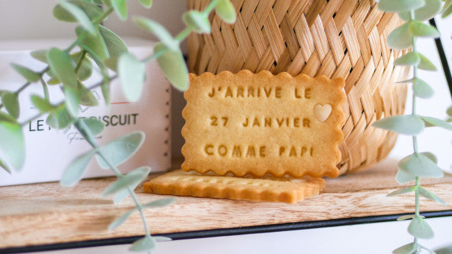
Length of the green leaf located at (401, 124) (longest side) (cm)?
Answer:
2.2 centimetres
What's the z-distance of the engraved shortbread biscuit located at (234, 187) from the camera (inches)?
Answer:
14.7 inches
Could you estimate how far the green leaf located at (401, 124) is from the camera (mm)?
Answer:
324 millimetres
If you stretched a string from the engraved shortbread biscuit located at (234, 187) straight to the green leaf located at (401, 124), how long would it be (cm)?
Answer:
9.3 centimetres
